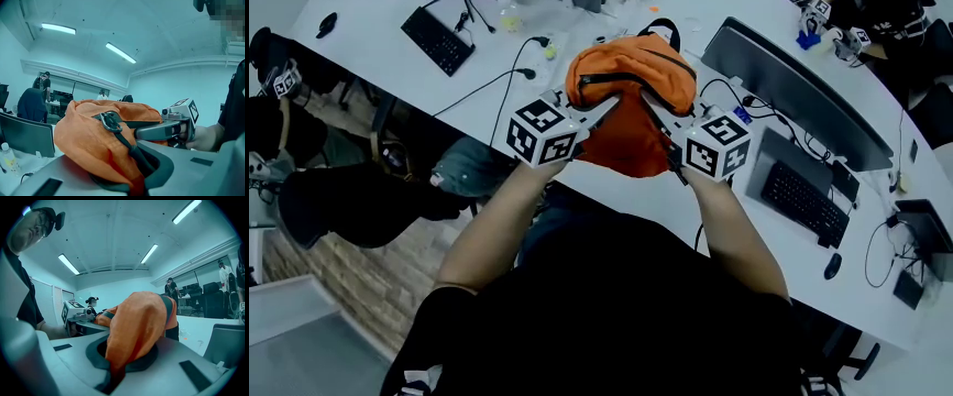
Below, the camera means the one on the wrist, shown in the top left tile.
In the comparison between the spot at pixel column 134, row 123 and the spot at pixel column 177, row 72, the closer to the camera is the spot at pixel column 134, row 123.
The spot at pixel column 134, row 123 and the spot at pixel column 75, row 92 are 11.8 ft apart.
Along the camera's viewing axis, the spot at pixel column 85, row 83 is 10.3 ft out.
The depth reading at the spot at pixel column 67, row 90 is 9.1 ft.
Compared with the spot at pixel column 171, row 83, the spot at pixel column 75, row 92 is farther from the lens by 3.1 ft.
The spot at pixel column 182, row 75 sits 5.8 ft from the camera.
